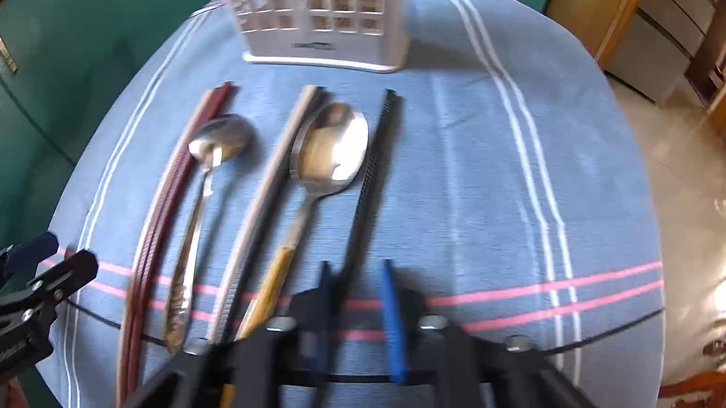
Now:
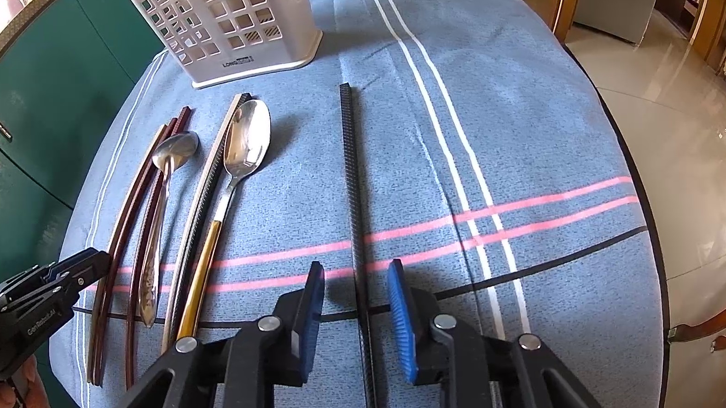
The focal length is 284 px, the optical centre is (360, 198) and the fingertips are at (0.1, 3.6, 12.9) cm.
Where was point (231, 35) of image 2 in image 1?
[319, 13]
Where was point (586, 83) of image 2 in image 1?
[643, 163]
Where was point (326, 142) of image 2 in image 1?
[423, 176]
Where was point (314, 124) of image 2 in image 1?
[407, 150]
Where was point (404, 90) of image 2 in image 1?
[502, 135]
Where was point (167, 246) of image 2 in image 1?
[204, 262]
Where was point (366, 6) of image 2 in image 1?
[457, 24]
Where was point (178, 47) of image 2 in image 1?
[243, 9]
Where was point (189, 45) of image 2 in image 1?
[260, 10]
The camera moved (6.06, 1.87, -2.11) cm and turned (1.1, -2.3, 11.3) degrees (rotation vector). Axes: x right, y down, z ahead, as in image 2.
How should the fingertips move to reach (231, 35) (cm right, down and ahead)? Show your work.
Match in image 1: (319, 13)
Lens distortion: too large to triangulate
Depth ≈ 18.6 cm
Right of the camera ≈ -10.5 cm
Down from the camera ≈ -13.3 cm
Offset = (right, down, depth) - fingertips = (-10.5, -13.3, 18.6) - (0.1, 3.6, 12.9) = (-10.6, -16.9, 5.7) cm
Would the fingertips close on that exact spot? no
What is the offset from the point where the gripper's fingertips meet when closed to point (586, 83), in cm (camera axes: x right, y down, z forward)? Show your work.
Match in image 1: (643, 163)
Lens distortion: too large to triangulate
Depth ≈ 16.9 cm
Right of the camera ≈ 19.3 cm
Down from the camera ≈ -9.9 cm
Offset = (right, down, depth) - fingertips = (19.3, -9.9, 16.9) - (0.1, 3.6, 12.9) = (19.2, -13.5, 4.0) cm
Would the fingertips close on that exact spot? no
